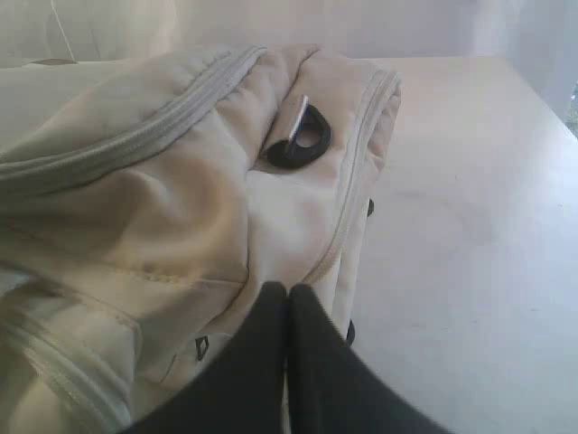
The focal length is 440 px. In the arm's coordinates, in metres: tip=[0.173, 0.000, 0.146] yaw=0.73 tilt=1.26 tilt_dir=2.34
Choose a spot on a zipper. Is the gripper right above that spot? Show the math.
Zipper: pixel (384, 81)
Where the gripper would land: below the picture
Gap right in the picture ≈ 0.058 m
Gap up in the picture ≈ 0.179 m
Picture right, in the arm's axes = (cos(yaw), sin(yaw)) = (cos(0.73), sin(0.73)) = (0.745, 0.667)
Picture up, in the arm's axes = (-sin(yaw), cos(yaw)) = (-0.667, 0.745)
Move = gap right * picture right + gap up * picture up = 0.058 * (0.745, 0.667) + 0.179 * (-0.667, 0.745) = (-0.076, 0.172) m
New position = tip + move = (0.173, 0.000) + (-0.076, 0.172) = (0.097, 0.172) m
Distance to move = sqrt((-0.076)^2 + 0.172^2) = 0.188 m
Lined up (within 0.02 m)? 0.188 >= 0.02, so no
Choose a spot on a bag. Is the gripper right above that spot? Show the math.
Bag: pixel (149, 214)
Where the gripper would land: below the picture
Gap right in the picture ≈ -0.048 m
Gap up in the picture ≈ 0.044 m
Picture right, in the arm's axes = (cos(yaw), sin(yaw)) = (cos(0.73), sin(0.73)) = (0.745, 0.667)
Picture up, in the arm's axes = (-sin(yaw), cos(yaw)) = (-0.667, 0.745)
Move = gap right * picture right + gap up * picture up = -0.048 * (0.745, 0.667) + 0.044 * (-0.667, 0.745) = (-0.065, 0.001) m
New position = tip + move = (0.173, 0.000) + (-0.065, 0.001) = (0.108, 0.001) m
Distance to move = sqrt((-0.065)^2 + 0.001^2) = 0.065 m
Lined up (within 0.02 m)? 0.065 >= 0.02, so no
